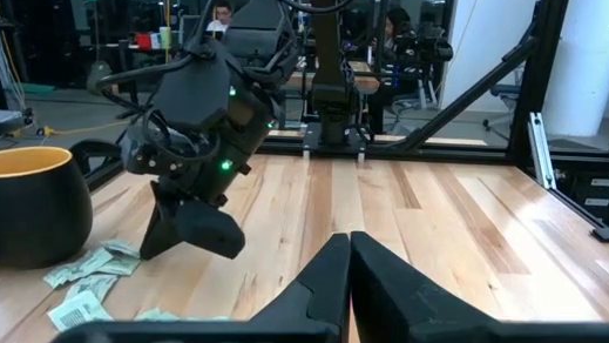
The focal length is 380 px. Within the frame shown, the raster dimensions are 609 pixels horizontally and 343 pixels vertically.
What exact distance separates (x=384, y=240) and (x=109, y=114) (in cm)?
409.9

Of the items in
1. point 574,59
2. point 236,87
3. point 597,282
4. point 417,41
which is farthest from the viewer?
point 574,59

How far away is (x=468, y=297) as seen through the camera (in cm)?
37.2

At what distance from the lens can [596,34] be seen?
390.6cm

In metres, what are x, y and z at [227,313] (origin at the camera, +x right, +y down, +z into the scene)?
(-0.070, 0.128, 0.343)

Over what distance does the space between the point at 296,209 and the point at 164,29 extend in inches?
140.41

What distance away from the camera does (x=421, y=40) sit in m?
2.12

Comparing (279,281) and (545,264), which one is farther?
(545,264)

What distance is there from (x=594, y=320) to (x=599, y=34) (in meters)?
4.81

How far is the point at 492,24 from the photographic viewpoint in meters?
4.28

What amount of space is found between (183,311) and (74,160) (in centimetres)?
20.3

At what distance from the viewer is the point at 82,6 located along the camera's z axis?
4.18m

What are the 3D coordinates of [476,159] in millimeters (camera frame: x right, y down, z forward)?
(357, -25, 772)

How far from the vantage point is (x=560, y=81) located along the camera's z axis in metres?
4.16

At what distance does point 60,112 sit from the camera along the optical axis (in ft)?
13.00

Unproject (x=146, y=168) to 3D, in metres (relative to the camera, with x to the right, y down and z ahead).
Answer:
(-0.140, -0.002, 0.342)

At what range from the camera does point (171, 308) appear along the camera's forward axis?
346 mm

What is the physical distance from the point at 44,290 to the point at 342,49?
53.7cm

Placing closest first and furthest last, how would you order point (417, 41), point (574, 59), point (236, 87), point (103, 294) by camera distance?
point (236, 87), point (103, 294), point (417, 41), point (574, 59)

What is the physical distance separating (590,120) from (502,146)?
14.455 ft

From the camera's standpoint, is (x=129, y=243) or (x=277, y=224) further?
(x=277, y=224)

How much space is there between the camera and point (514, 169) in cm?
73.6

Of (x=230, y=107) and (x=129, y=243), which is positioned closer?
(x=230, y=107)
